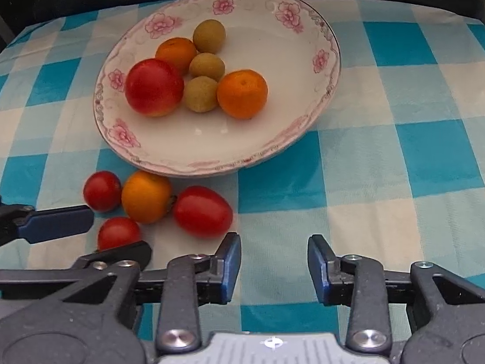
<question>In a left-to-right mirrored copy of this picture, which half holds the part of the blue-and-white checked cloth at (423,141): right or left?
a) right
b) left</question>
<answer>b) left</answer>
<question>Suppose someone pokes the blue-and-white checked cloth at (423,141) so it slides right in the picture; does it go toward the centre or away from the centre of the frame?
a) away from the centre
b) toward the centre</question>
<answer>a) away from the centre</answer>
